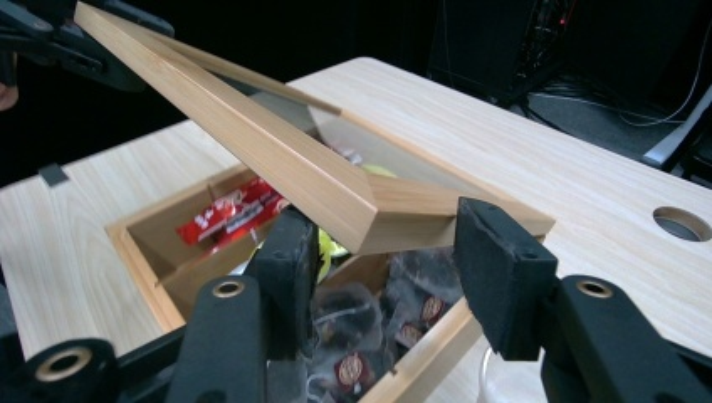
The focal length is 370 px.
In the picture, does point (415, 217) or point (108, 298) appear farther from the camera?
point (108, 298)

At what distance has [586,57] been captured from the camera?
1.80m

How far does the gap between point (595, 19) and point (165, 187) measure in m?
1.98

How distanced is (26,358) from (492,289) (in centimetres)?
35.3

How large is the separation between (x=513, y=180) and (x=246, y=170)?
0.30m

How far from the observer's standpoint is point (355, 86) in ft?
1.99

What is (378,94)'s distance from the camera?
585 mm

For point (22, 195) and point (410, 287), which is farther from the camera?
point (22, 195)

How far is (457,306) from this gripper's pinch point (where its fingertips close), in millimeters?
129

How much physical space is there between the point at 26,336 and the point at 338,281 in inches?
10.10

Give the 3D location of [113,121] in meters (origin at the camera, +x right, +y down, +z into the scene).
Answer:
(-0.554, -0.182, 0.830)

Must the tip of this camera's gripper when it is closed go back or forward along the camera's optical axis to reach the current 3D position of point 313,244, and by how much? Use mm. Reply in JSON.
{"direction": "back", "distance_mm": 26}

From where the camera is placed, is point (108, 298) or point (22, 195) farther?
point (22, 195)

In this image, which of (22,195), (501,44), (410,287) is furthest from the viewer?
(501,44)

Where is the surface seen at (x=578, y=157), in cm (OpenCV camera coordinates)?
(28.2, -5.6, 45.8)

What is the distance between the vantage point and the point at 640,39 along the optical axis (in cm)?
146.8

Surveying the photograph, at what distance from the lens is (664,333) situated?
0.928 ft

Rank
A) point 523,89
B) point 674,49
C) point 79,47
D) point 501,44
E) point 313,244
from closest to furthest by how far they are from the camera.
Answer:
point 313,244 < point 79,47 < point 674,49 < point 501,44 < point 523,89

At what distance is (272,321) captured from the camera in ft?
0.24

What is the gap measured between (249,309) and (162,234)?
0.27 metres

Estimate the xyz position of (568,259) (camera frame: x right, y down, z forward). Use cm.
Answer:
(19.8, 5.4, 33.7)

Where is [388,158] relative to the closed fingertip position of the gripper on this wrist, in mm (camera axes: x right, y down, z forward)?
(19, -42, 196)

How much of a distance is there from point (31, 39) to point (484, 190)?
297mm

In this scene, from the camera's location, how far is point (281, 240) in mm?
78

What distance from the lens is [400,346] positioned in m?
0.23

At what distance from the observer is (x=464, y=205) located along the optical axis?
0.09 m

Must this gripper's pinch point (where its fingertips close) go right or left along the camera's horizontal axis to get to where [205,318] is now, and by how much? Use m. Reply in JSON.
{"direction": "left", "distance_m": 0.033}
